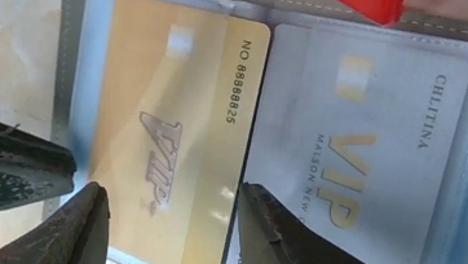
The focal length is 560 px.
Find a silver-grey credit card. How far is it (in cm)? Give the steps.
Pixel: (362, 93)
Opposite edges: (256, 124), (444, 174)
Size in the image = sqrt((444 - 256)^2 + (174 - 124)^2) = 195 px
True size: about 5.1 cm
Depth = focal length * true size / size in the image = 560 * 5.1 / 195 = 14.6 cm
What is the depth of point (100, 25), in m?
0.186
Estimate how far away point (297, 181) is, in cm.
15.5
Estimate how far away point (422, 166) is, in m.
0.136
